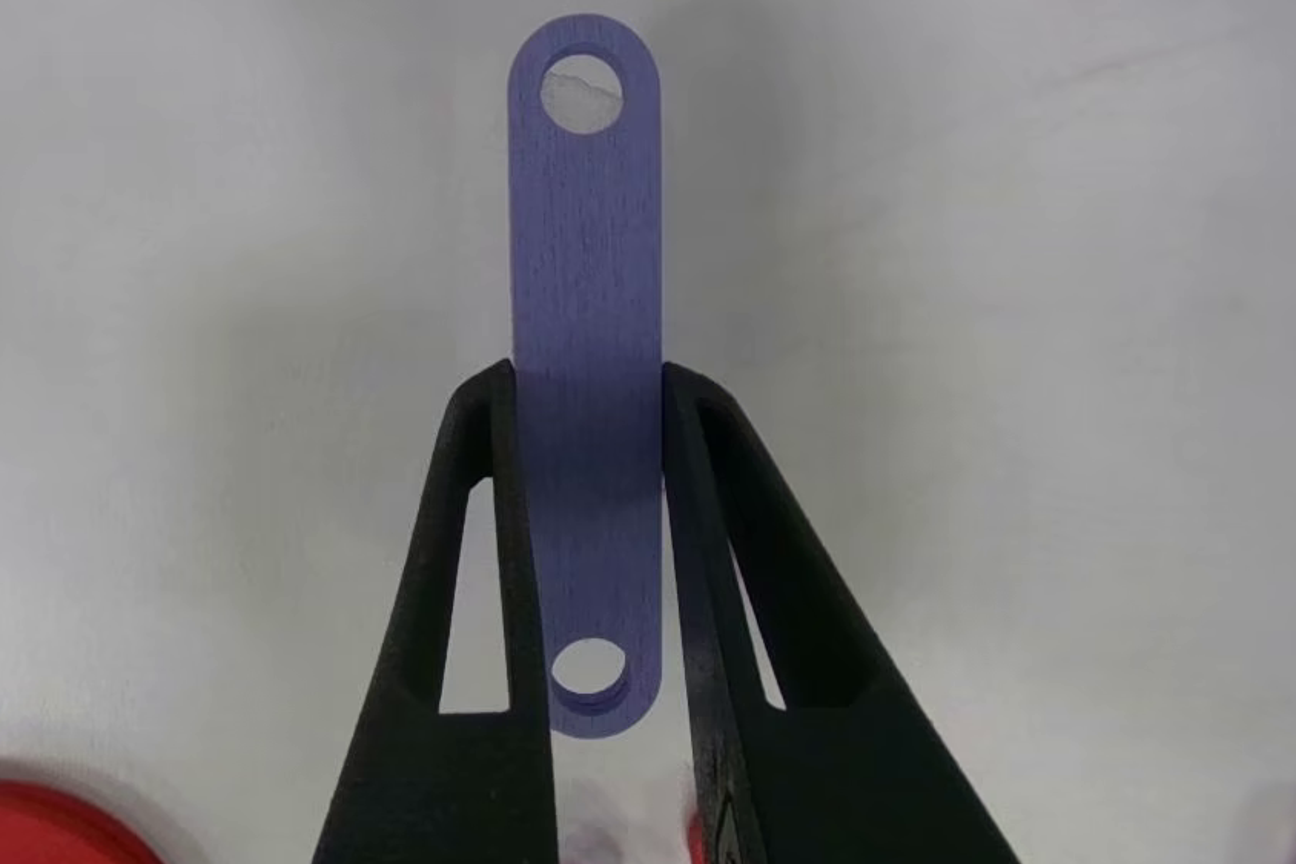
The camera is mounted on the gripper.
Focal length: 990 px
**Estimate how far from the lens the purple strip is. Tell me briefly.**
Close to 4.8 in.

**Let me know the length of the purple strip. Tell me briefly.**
Around 3.7 in, longest side.

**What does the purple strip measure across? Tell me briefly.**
Looks like 0.7 in.

